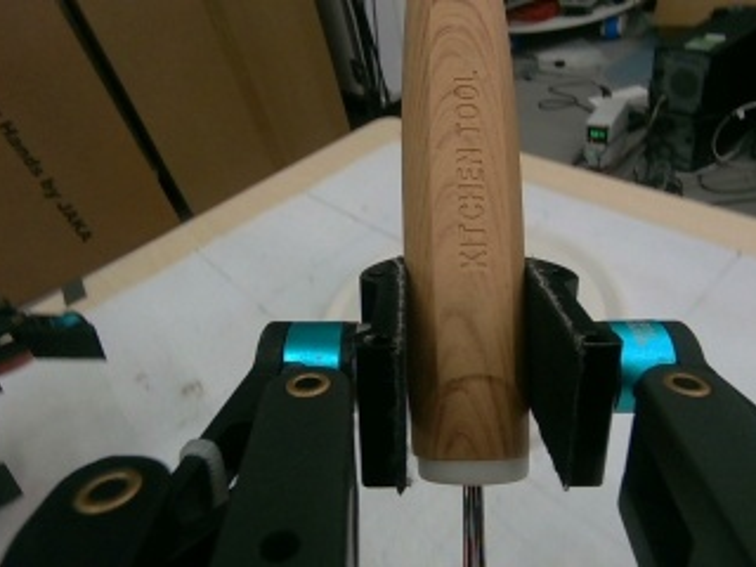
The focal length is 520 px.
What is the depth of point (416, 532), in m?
0.258
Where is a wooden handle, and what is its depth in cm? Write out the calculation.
Position in the image: (461, 131)
Edge pixels: (404, 243), (520, 240)
Apparent size = √((520 - 404)² + (243 - 240)²) = 116 px
Real size ≈ 1.9 cm
Distance = focal length · real size / apparent size = 520 · 1.9 / 116 = 8.5 cm
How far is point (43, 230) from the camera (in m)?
1.720
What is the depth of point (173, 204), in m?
1.985
